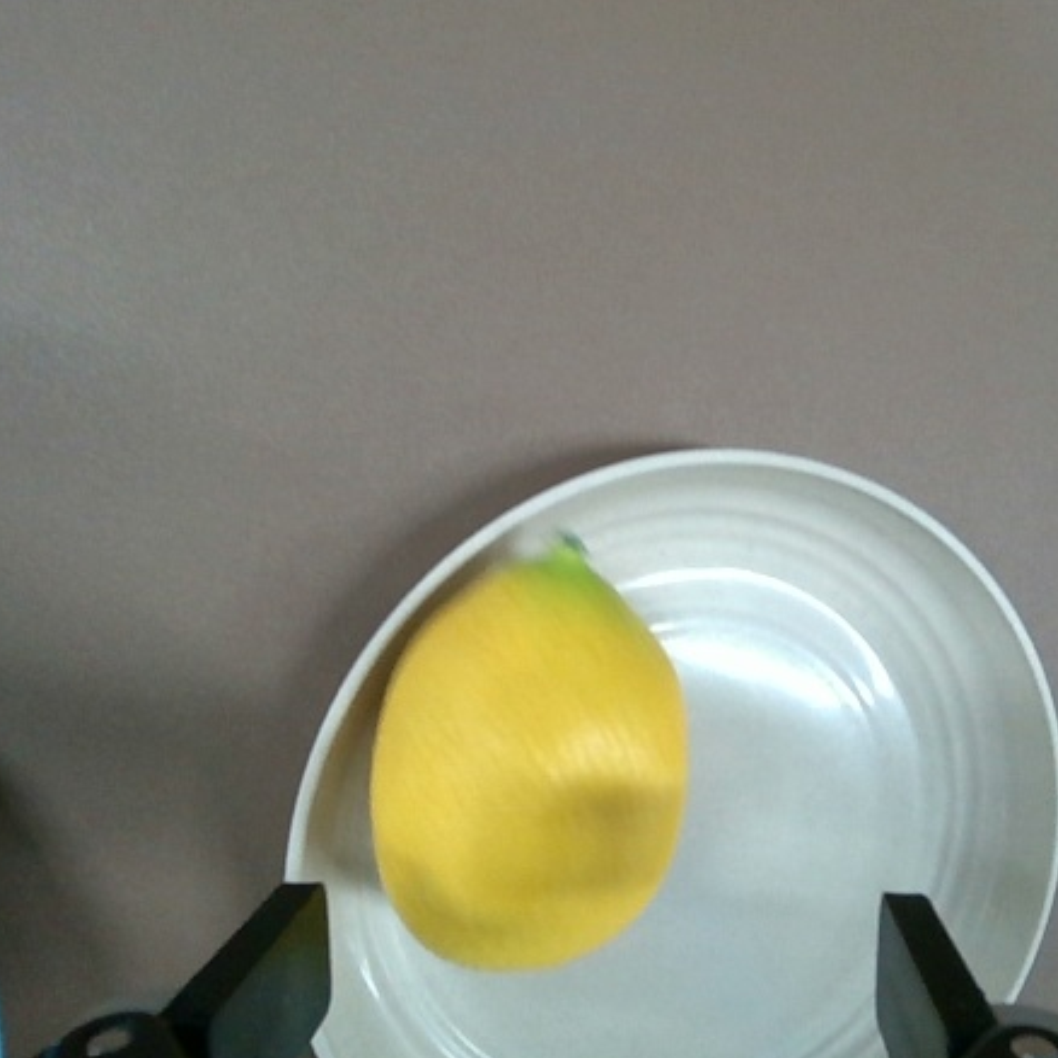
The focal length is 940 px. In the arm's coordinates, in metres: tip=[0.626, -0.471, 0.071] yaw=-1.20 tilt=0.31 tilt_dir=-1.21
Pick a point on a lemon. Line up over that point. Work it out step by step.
Lemon: at (525, 766)
Going straight down, the gripper lands at: (583, 896)
Offset right in the picture: about -0.011 m
Offset up in the picture: about 0.028 m
Picture right, in the arm's axes = (cos(yaw), sin(yaw)) = (cos(-1.20), sin(-1.20)) = (0.362, -0.932)
Picture up, in the arm's axes = (-sin(yaw), cos(yaw)) = (0.932, 0.362)
Move = offset right * picture right + offset up * picture up = -0.011 * (0.362, -0.932) + 0.028 * (0.932, 0.362) = (0.022, 0.020) m
Goal = tip + move = (0.626, -0.471) + (0.022, 0.020) = (0.648, -0.451) m
Distance to move = sqrt(0.022^2 + 0.020^2) = 0.030 m
Lined up before moving (within 0.02 m)? 0.030 >= 0.02, so no
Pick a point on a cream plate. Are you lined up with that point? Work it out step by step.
Cream plate: at (899, 718)
Going straight down, the gripper lands at: (583, 896)
Offset right in the picture: about 0.096 m
Offset up in the picture: about 0.016 m
Picture right, in the arm's axes = (cos(yaw), sin(yaw)) = (cos(-1.20), sin(-1.20)) = (0.362, -0.932)
Picture up, in the arm's axes = (-sin(yaw), cos(yaw)) = (0.932, 0.362)
Move = offset right * picture right + offset up * picture up = 0.096 * (0.362, -0.932) + 0.016 * (0.932, 0.362) = (0.050, -0.084) m
Goal = tip + move = (0.626, -0.471) + (0.050, -0.084) = (0.676, -0.555) m
Distance to move = sqrt(0.050^2 + (-0.084)^2) = 0.098 m
Lined up (within 0.02 m)? 0.098 >= 0.02, so no
